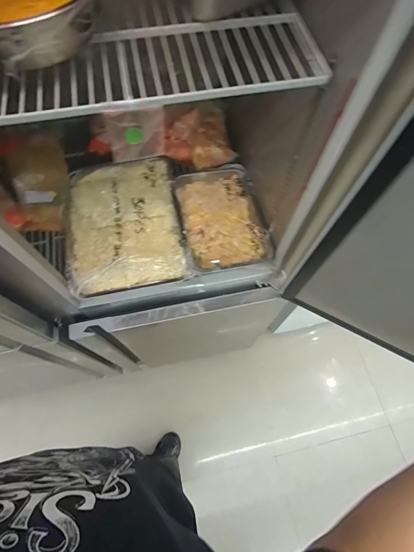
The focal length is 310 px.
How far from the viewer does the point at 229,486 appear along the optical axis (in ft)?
4.571

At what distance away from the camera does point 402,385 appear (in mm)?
1454

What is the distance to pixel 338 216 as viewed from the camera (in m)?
0.490

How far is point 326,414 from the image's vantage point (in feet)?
5.039

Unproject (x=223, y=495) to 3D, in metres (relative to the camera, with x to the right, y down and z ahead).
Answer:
(0.071, 0.967, 1.361)

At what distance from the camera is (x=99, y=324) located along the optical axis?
78.6 centimetres

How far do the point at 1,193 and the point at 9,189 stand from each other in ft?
0.148

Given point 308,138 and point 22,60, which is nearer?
point 22,60

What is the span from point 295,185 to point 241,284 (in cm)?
32.3

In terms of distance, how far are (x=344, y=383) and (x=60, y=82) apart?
5.431 feet

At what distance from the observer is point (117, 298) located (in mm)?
756

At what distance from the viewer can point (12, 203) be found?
0.785 metres

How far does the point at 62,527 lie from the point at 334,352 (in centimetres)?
162.5

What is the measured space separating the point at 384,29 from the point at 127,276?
586 mm

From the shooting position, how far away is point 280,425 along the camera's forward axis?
1582 mm

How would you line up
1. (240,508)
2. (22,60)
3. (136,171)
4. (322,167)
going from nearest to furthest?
(22,60) < (322,167) < (136,171) < (240,508)

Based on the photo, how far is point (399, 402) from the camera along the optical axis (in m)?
1.430

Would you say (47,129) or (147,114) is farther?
(47,129)

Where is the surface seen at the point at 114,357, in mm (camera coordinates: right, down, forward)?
(-420, 369, 1402)

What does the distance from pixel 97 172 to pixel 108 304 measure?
1.119ft

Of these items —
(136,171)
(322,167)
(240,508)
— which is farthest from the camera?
(240,508)

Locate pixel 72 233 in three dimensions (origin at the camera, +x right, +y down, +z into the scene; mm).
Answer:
(-327, -104, 749)
